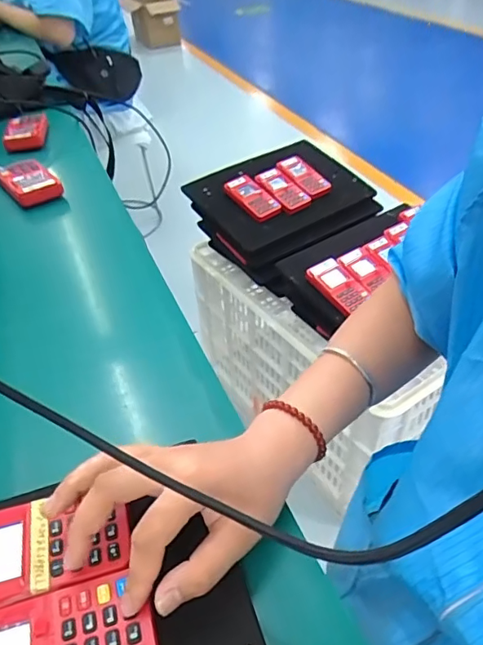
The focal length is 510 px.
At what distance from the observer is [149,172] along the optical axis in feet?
6.052

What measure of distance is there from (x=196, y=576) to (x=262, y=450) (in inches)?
3.35

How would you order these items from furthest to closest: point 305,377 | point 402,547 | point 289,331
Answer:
point 289,331 > point 305,377 > point 402,547

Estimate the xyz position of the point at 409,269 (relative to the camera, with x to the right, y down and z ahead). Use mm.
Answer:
(118, -37, 354)

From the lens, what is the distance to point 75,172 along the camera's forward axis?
80.9 centimetres

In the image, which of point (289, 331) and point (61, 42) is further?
point (61, 42)

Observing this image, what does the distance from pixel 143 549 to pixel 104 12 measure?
1.434m

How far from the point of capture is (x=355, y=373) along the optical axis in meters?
0.377

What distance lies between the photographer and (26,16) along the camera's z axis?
1.346 metres

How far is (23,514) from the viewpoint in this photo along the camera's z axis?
329 mm

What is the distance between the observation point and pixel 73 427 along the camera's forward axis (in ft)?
0.888

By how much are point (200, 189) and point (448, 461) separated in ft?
2.988

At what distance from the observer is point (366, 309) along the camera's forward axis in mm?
405

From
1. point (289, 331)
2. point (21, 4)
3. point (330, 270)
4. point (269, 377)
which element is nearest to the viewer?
point (330, 270)

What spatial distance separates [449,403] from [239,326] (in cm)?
88.3

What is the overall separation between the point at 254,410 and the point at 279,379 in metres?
0.202

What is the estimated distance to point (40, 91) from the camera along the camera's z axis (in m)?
0.969

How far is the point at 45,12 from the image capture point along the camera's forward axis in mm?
1300

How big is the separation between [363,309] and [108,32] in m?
1.338

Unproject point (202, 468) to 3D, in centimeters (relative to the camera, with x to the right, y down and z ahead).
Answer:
(-2.2, 8.5, 29.4)

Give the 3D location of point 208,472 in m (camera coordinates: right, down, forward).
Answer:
(-0.019, 0.087, 0.292)

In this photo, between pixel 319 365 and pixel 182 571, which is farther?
pixel 319 365

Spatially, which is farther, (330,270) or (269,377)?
(269,377)
